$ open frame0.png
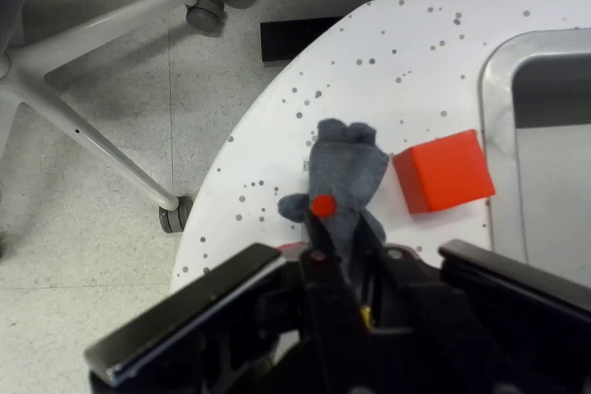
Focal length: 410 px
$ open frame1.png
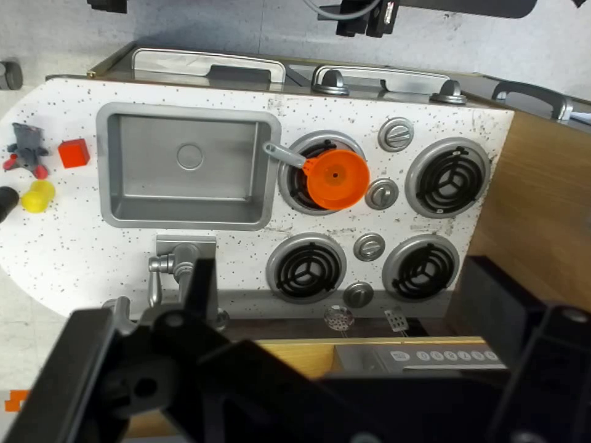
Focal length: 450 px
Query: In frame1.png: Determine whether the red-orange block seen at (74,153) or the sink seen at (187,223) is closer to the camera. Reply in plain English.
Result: That would be the red-orange block.
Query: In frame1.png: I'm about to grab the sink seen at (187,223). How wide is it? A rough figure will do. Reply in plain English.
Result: Roughly 25 cm.
